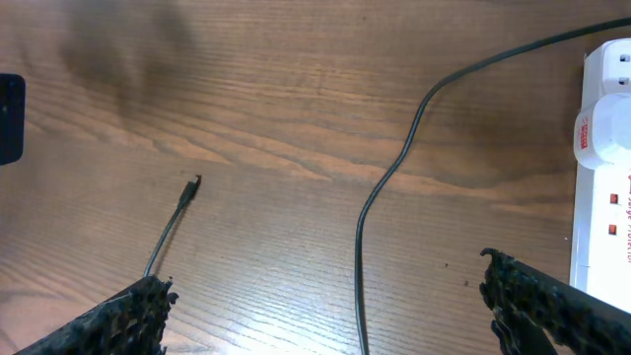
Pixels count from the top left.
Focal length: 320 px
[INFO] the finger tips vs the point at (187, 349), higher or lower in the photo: higher
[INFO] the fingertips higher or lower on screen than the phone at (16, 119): lower
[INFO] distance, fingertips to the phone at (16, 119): 0.31 meters
